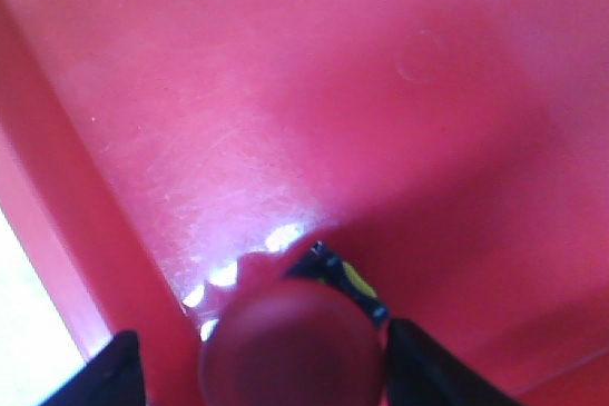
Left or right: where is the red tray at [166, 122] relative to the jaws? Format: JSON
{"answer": "left"}
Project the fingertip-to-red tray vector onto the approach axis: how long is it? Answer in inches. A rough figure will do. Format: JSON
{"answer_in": 4}
